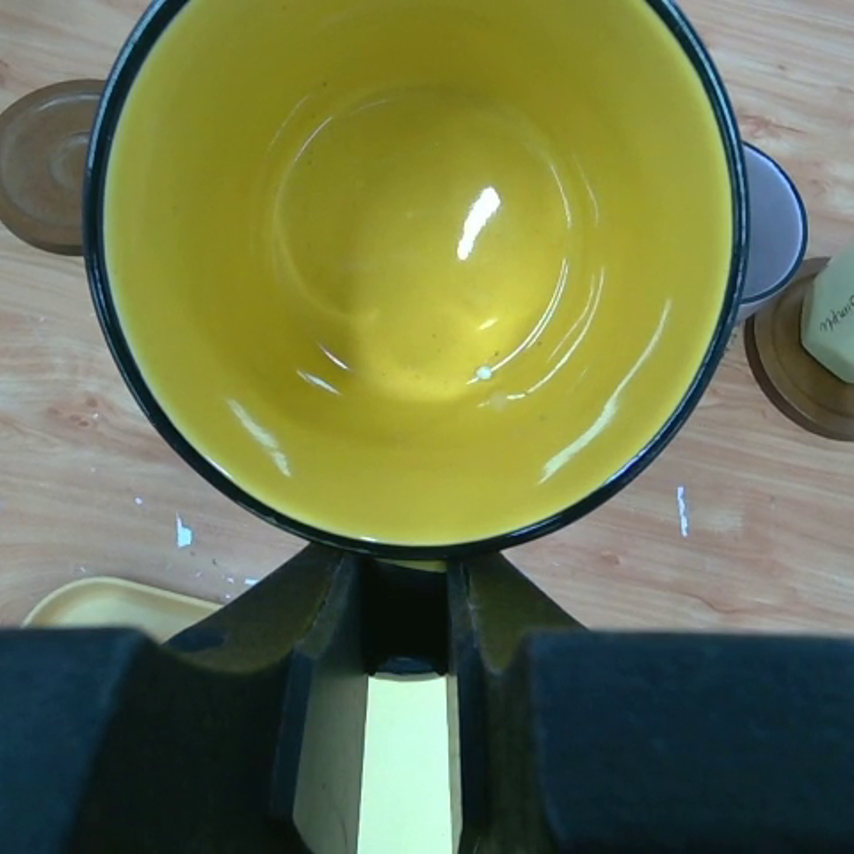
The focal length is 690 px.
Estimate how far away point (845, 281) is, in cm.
33.1
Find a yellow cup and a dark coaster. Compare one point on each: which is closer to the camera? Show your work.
Yellow cup: pixel (417, 248), depth ≈ 13.0 cm
Dark coaster: pixel (32, 150), depth ≈ 38.2 cm
Depths: 13.0 < 38.2
Answer: yellow cup
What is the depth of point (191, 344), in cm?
10.6
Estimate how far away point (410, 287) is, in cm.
13.1
